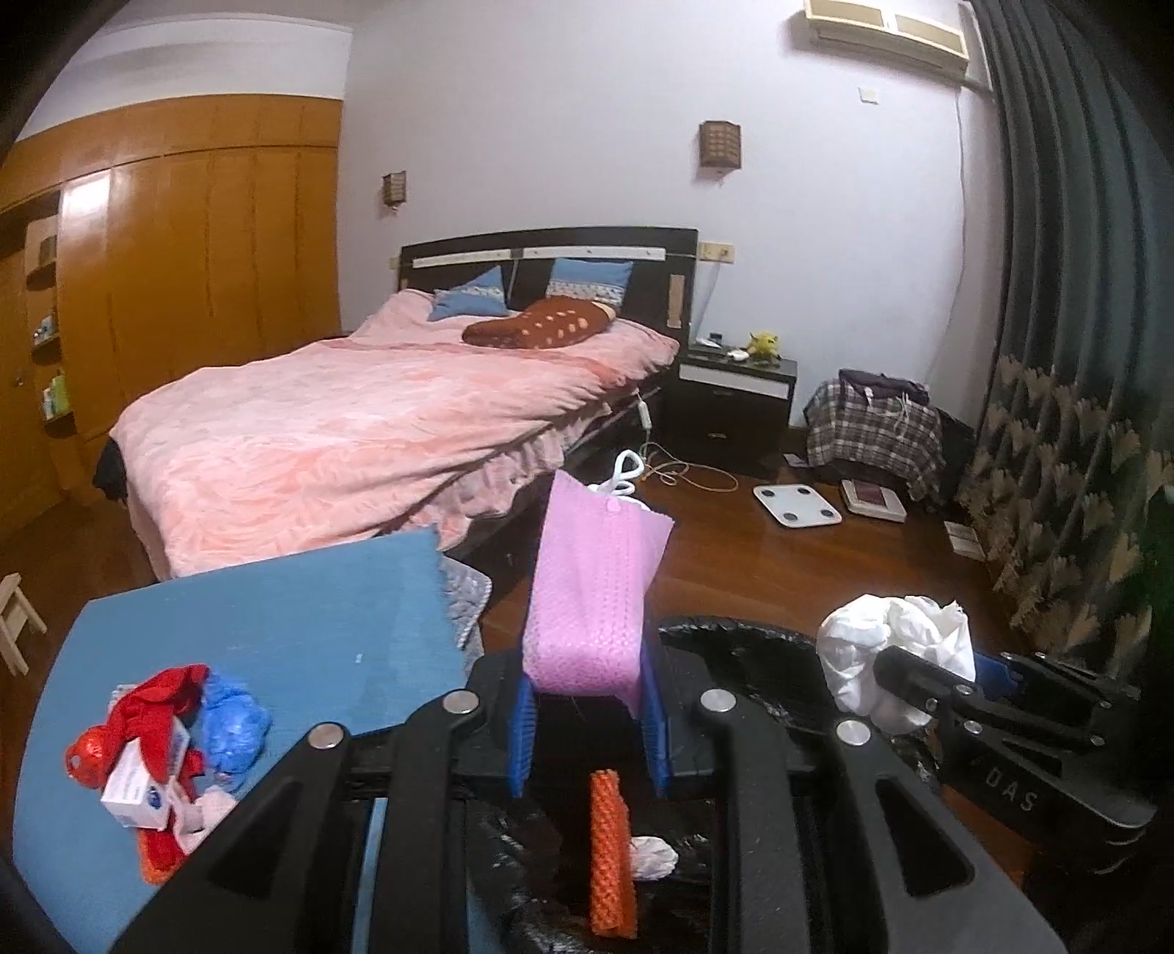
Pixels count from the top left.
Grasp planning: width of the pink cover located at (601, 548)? 2.8 centimeters
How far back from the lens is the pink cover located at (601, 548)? 12.0 centimeters
